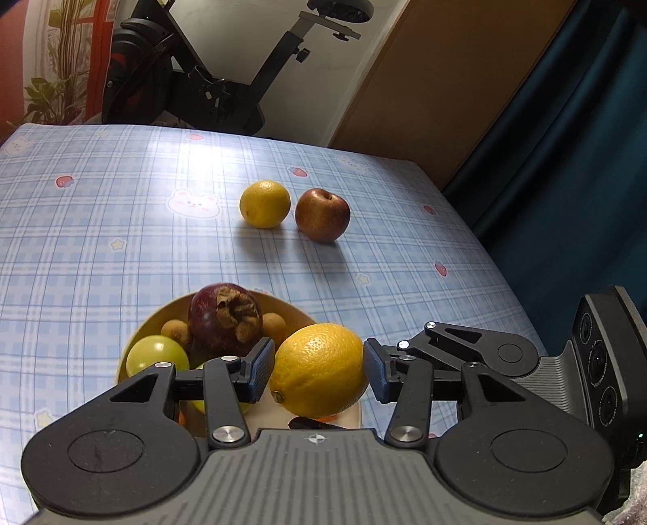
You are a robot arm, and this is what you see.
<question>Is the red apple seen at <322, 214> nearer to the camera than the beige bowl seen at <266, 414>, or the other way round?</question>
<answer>The beige bowl</answer>
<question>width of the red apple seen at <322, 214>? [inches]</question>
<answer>2.5 inches</answer>
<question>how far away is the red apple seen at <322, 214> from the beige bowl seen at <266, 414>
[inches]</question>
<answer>8.6 inches</answer>
